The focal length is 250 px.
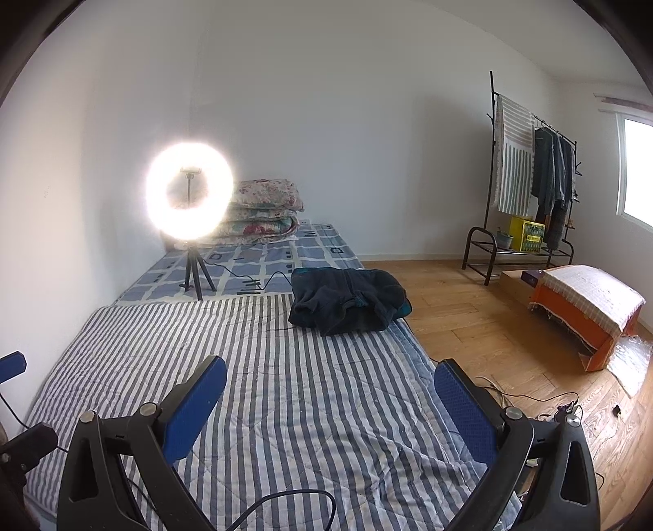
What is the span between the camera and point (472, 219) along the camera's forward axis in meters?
1.882

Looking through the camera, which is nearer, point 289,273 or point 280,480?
point 280,480

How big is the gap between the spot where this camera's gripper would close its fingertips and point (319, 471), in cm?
27.0

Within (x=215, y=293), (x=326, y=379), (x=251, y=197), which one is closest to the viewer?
(x=326, y=379)

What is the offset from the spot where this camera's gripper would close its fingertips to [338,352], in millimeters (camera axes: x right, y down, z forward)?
(20, 115, 386)

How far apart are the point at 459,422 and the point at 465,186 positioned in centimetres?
215.6

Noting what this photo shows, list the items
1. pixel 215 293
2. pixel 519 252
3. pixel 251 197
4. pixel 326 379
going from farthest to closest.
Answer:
pixel 519 252 → pixel 251 197 → pixel 215 293 → pixel 326 379

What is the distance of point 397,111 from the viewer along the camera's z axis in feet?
4.768

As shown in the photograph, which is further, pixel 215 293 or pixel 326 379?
pixel 215 293

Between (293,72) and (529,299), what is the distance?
215.7cm

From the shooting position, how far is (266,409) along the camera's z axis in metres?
0.368

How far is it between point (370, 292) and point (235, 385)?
14.97 inches

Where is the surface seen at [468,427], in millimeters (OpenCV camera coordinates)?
(52, 55, 71)

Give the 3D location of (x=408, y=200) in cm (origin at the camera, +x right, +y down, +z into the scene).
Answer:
(60.0, -60.3, 175.1)

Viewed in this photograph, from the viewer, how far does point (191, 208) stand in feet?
2.108

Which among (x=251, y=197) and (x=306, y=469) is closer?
(x=306, y=469)

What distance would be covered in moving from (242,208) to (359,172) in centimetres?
88.8

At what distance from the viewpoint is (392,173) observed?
5.416 feet

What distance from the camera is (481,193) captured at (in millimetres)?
1787

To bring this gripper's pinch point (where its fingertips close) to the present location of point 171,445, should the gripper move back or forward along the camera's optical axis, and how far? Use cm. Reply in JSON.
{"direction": "back", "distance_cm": 7.4}

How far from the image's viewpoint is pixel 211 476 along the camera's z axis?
240mm

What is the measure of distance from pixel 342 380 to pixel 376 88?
182.7cm

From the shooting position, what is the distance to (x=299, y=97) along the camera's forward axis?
134.4 cm

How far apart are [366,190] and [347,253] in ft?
2.563

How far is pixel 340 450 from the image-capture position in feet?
1.002

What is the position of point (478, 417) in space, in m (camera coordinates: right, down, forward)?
(0.052, 0.048, 0.066)

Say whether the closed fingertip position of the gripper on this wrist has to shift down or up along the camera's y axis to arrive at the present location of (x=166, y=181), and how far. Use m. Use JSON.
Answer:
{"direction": "up", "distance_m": 0.323}
